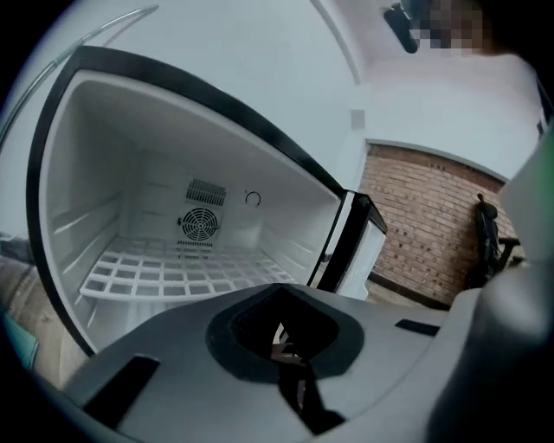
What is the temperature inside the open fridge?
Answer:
I can't tell the temperature inside the fridge from the photo.
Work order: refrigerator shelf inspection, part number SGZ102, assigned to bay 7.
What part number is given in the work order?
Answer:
The part number is SGZ102.
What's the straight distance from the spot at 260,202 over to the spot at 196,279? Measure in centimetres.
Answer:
Roughly 25.8 cm.
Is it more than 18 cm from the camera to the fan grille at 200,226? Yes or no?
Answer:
Yes.
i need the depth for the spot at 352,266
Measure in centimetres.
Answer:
Roughly 24.7 cm.
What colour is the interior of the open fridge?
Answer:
White
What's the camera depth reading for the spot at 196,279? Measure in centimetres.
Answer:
Roughly 17.0 cm.
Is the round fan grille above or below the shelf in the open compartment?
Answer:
Above the shelf
